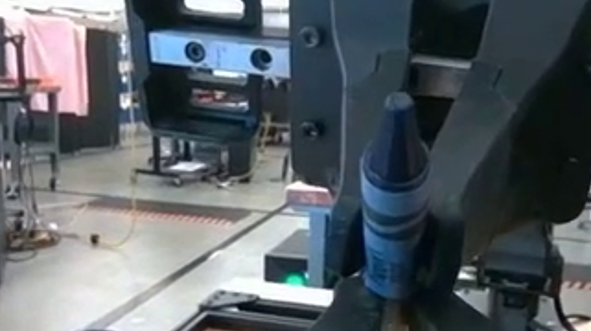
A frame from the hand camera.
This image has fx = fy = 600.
The in-plane displacement between the gripper axis and the blue-grey crayon seen at x=389, y=208 amounts to 3 millimeters left and 27 millimeters up.
